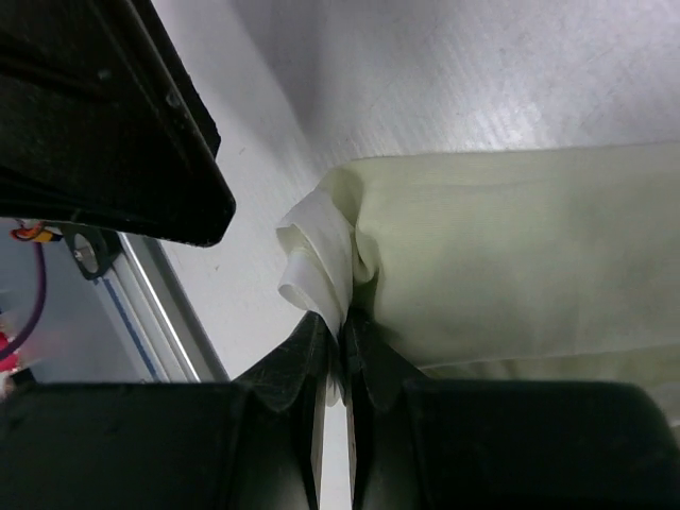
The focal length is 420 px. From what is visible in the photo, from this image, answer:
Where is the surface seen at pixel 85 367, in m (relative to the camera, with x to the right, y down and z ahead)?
(-0.258, 0.116, 0.423)

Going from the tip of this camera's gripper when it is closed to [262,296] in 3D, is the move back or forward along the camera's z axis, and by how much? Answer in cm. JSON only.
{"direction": "forward", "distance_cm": 4.4}

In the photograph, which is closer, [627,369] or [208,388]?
[208,388]

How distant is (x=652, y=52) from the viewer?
0.273 feet

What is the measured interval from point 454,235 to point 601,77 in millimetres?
49

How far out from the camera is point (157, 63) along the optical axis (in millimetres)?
70

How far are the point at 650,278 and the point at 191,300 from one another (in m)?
0.210

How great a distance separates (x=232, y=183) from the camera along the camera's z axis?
182 millimetres

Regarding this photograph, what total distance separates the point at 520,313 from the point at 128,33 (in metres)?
0.108

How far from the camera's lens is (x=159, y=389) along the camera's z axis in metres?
0.034

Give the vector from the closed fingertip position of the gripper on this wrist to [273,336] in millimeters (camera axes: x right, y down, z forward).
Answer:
(-27, 20, 48)

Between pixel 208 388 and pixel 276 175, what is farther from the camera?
pixel 276 175

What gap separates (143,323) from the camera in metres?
0.297

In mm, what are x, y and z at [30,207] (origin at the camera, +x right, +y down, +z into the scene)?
(-53, -8, 71)

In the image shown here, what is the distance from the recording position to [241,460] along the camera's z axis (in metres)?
0.039

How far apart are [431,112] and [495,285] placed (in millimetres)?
51

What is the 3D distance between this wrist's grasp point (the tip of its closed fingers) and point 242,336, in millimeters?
83

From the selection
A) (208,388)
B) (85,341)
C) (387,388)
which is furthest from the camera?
(85,341)

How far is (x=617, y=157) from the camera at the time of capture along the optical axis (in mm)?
92

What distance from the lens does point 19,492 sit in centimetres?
2.9

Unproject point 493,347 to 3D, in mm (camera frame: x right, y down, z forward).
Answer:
(45, 27, 120)

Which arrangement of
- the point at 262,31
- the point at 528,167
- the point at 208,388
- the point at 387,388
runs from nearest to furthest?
the point at 208,388 < the point at 387,388 < the point at 528,167 < the point at 262,31

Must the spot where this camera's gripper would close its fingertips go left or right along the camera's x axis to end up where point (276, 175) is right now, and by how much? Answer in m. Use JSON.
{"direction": "left", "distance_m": 0.021}

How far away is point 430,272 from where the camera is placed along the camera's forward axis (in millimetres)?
122

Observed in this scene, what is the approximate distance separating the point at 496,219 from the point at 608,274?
2.9 centimetres

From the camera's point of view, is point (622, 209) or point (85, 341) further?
point (85, 341)
